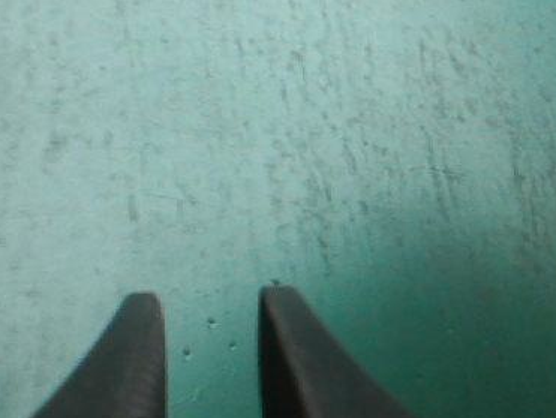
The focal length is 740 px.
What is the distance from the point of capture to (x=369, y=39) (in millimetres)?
320

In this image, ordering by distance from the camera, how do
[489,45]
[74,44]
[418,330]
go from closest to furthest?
1. [74,44]
2. [418,330]
3. [489,45]

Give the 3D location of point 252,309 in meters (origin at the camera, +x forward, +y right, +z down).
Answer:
(0.254, -0.009, 0.034)

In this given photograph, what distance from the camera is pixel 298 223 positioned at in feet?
0.898

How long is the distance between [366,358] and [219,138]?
0.095 meters

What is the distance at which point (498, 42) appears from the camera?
36.7 cm

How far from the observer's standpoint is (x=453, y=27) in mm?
352

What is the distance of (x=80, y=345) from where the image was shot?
0.219m

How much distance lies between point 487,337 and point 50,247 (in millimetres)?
181

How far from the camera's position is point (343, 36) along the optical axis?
0.312 metres

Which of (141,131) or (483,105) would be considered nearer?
(141,131)

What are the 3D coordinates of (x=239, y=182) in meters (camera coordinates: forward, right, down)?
(0.264, -0.014, -0.010)

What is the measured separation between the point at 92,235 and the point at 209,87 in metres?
0.074

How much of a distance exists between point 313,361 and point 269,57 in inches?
8.19

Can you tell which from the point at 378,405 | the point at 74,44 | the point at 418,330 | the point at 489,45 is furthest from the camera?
the point at 489,45

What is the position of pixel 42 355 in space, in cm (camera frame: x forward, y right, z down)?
(21.2, -6.8, 4.2)

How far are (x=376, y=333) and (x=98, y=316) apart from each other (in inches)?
4.23

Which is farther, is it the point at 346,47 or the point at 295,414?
the point at 346,47

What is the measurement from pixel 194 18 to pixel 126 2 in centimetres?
2.7

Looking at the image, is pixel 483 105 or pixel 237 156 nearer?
pixel 237 156

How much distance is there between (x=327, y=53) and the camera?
0.304 meters

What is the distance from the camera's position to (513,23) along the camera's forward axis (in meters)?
0.378

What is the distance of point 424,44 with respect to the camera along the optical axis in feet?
1.109
